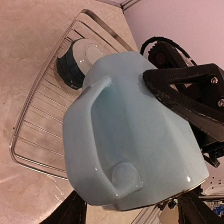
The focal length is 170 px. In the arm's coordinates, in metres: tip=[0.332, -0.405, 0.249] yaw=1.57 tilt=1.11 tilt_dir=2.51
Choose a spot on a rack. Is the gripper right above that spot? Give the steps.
Rack: pixel (35, 126)
Going straight down, the gripper lands at: (130, 193)
Error right in the image ≈ 0.006 m (measured in the arm's xy plane; from this camera angle, the point appears left of the landing spot)
Error up in the image ≈ 0.089 m
Image right, in the arm's axes = (cos(yaw), sin(yaw)) = (cos(1.57), sin(1.57)) = (0.001, 1.000)
Image up, in the arm's axes = (-sin(yaw), cos(yaw)) = (-1.000, 0.001)
Move = error right · image right + error up · image up = 0.006 · (0.001, 1.000) + 0.089 · (-1.000, 0.001) = (-0.089, 0.006) m
Goal = tip + move = (0.332, -0.405) + (-0.089, 0.006) = (0.243, -0.399) m
Distance to move = √((-0.089)² + 0.006²) = 0.089 m
Lined up (within 0.02 m)? 0.089 ≥ 0.02, so no
